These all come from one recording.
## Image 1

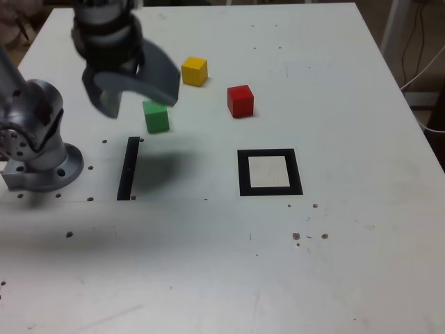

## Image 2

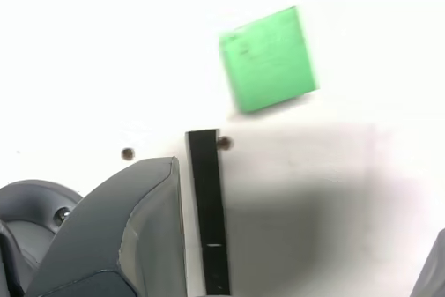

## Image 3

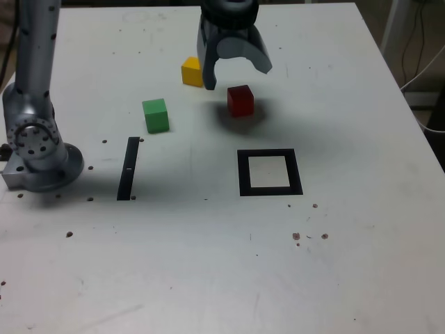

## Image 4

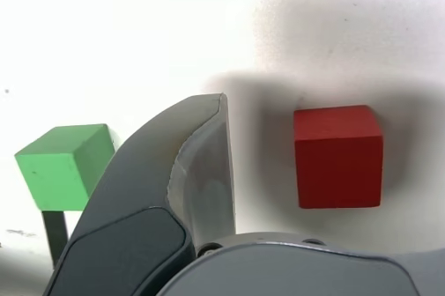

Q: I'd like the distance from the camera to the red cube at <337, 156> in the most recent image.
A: Looks like 6.3 inches.
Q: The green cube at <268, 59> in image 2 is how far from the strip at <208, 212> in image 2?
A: Estimated: 4.3 inches.
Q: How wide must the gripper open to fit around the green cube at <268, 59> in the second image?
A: Maybe 1.5 inches.
